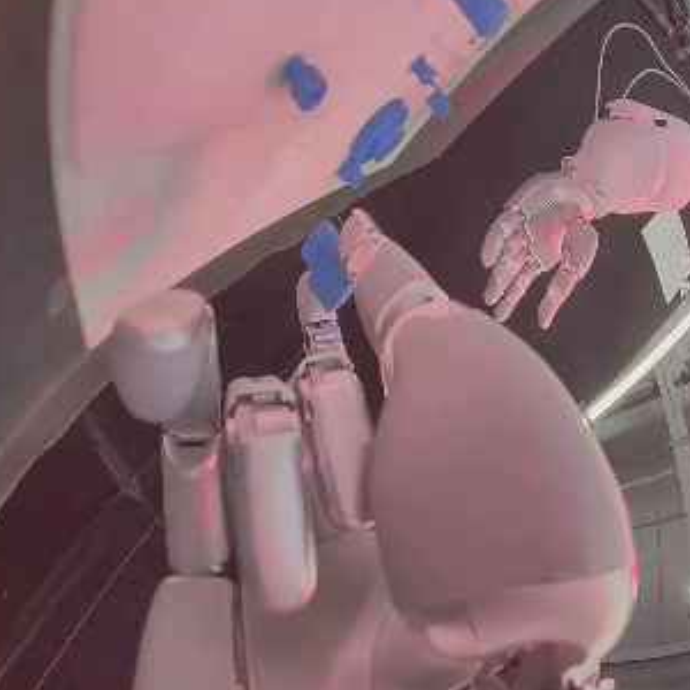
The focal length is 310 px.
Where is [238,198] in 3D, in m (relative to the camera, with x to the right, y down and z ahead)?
(-0.068, -0.071, 0.180)

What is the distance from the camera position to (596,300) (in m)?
0.91

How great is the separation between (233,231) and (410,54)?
0.520 ft

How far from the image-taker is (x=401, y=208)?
3.053 feet

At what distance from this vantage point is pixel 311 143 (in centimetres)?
19.7

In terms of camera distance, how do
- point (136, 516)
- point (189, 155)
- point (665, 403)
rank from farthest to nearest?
point (665, 403)
point (136, 516)
point (189, 155)

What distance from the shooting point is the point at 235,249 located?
241 mm

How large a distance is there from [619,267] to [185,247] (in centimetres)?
131.9

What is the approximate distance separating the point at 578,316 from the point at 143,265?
1265 mm

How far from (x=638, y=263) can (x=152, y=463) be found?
1609 mm

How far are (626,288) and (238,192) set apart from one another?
1331 mm

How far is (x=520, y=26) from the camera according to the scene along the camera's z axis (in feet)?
0.85

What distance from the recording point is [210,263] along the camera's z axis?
221 millimetres

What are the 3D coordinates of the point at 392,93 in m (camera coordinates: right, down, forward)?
(0.032, -0.161, 0.215)

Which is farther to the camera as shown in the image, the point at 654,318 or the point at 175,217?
the point at 654,318

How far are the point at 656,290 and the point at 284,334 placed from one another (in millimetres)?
1401

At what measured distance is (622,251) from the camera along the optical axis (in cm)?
83.1

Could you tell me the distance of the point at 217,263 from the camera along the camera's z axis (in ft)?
0.76

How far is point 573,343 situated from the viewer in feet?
3.22

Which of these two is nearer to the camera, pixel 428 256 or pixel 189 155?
pixel 189 155

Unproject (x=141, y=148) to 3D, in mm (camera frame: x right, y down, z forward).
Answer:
(-64, -47, 79)

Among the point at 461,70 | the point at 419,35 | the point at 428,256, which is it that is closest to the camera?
the point at 419,35

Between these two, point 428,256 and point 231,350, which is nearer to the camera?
point 231,350
